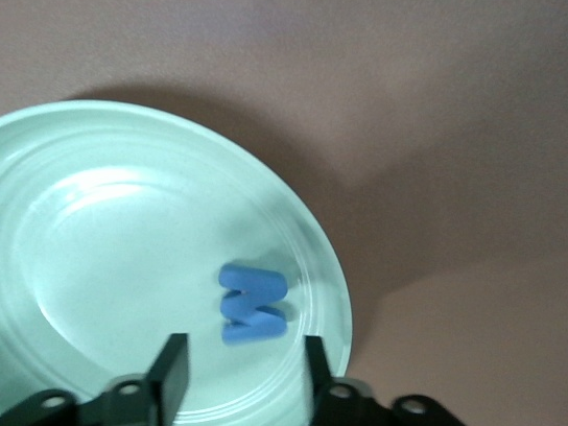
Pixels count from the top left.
Operator: How far apart, point to point, are the spot at column 133, row 54 and the mint green plate located at column 91, row 276 (cm)?
Robot: 10.7
Operator: How far apart, point to point, are the spot at column 191, row 112 and the spot at column 527, row 166 (cm)?
Robot: 14.0
Operator: How far apart, point to point, are the spot at column 564, row 156 and the blue letter located at column 254, row 304 (cm)?
Robot: 14.4
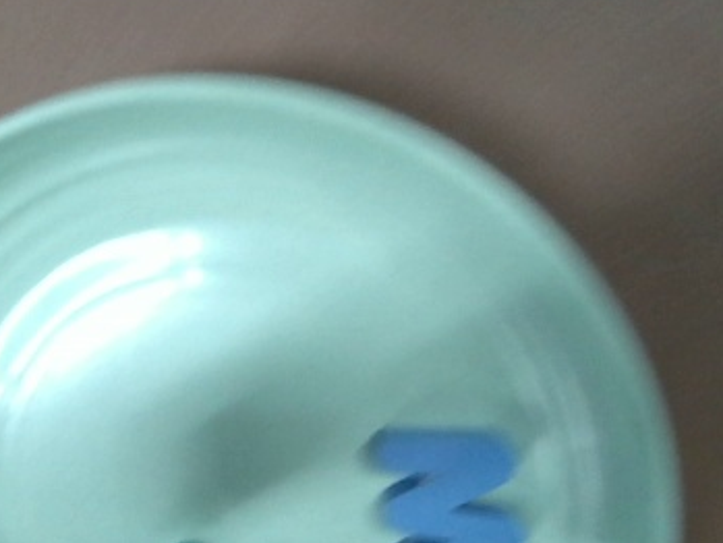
Operator: How far apart, point to point, are the spot at column 417, row 481 and the spot at column 224, row 204 (cm)?
Robot: 7.7
Operator: How far apart, point to point, are the spot at column 384, row 305 and the spot at column 181, row 446 (cm)?
Robot: 6.1
Operator: How far apart, point to point, are the spot at column 460, row 461 and the spot at column 268, row 83 (cm)?
Robot: 9.5
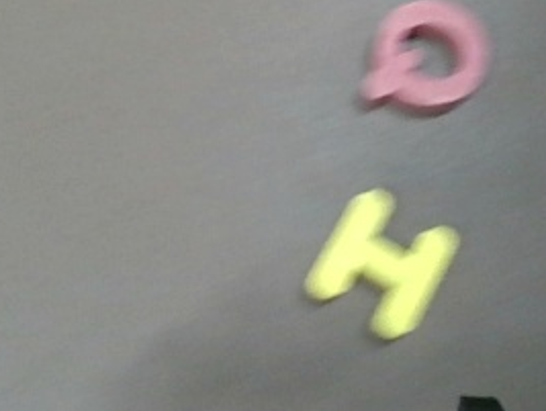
Operator: How far apart, point to point, are the spot at column 410, row 107 and the spot at column 385, row 76 (cm)?
Robot: 1.3
Operator: How far apart, point to point, are the spot at column 493, row 240 and the spot at column 461, row 240 (cm)?
Robot: 0.9
Operator: How far apart, point to point, are the spot at column 230, row 168 and the spot at column 455, row 315 (cm)?
Robot: 7.5
